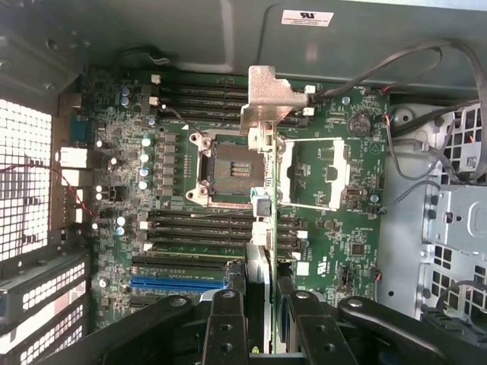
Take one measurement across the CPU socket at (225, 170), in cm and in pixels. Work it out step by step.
True span ≈ 7.6 cm
Edges: (223, 208), (228, 130)
Apparent span = √((228 − 223)² + (208 − 130)²) = 78 px
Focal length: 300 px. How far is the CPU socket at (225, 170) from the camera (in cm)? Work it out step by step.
Distance = focal length × true span ÷ apparent span = 300 × 7.6 ÷ 78 = 29.2 cm
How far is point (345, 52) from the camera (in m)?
0.230
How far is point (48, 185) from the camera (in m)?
0.254
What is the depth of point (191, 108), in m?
0.290
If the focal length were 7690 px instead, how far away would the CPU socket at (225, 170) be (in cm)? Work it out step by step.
Distance = focal length × true span ÷ apparent span = 7690 × 7.6 ÷ 78 = 749.3 cm
